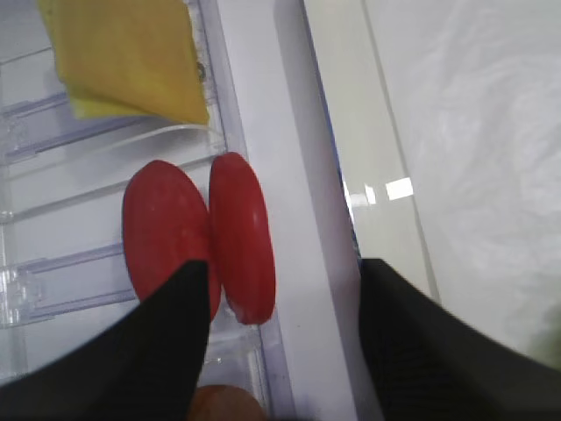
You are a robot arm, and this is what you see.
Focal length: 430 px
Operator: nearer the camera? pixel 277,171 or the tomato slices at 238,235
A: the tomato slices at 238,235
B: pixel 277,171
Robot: A
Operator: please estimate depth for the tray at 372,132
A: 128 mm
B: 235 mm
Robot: B
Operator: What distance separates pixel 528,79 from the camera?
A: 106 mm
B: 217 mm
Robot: B
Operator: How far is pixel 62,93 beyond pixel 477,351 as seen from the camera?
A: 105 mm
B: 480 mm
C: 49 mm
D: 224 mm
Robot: D
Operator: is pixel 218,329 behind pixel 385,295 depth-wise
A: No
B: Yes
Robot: B
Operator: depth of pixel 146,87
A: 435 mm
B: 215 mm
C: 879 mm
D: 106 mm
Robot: B
